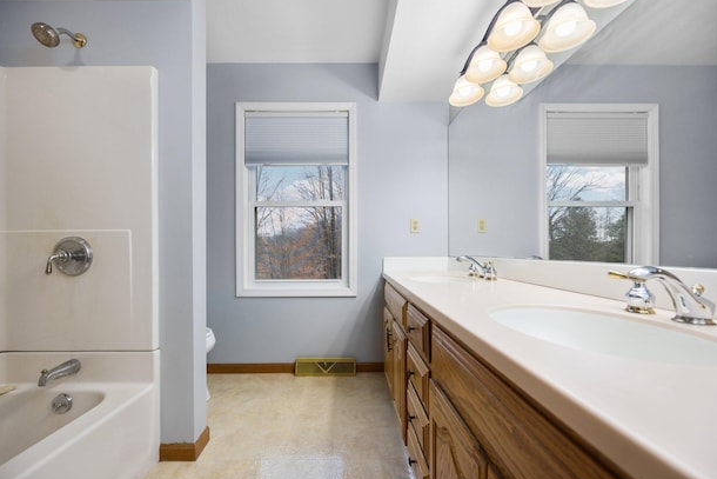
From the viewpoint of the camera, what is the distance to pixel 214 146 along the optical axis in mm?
2273

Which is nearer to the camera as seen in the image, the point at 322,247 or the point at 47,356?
the point at 47,356

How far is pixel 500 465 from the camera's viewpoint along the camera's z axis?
480 mm

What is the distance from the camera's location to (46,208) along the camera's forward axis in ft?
4.17

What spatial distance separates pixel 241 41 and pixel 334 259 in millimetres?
1731

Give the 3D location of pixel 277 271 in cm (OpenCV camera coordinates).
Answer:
(-67, 26, 239)

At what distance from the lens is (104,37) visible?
1.35 meters

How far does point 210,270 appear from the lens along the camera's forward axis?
2238mm

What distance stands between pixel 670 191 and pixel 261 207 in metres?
2.28

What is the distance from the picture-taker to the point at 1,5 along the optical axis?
1371 mm

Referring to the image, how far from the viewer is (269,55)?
7.29ft

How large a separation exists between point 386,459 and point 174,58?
81.4 inches

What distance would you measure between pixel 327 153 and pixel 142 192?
52.6 inches

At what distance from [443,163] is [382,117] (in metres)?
0.60

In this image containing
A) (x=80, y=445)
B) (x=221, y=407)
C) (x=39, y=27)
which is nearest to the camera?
(x=80, y=445)

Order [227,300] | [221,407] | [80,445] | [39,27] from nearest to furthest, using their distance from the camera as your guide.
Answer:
[80,445]
[39,27]
[221,407]
[227,300]

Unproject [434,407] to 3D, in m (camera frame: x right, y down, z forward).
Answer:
(0.22, 0.49, 0.84)

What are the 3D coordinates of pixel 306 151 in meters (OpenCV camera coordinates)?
(-0.41, -0.69, 2.31)

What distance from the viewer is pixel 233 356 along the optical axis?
2.22 m

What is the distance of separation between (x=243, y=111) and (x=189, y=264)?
1.49 m

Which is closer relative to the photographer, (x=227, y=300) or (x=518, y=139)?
(x=518, y=139)

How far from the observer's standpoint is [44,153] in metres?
1.27

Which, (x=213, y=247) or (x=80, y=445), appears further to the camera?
(x=213, y=247)
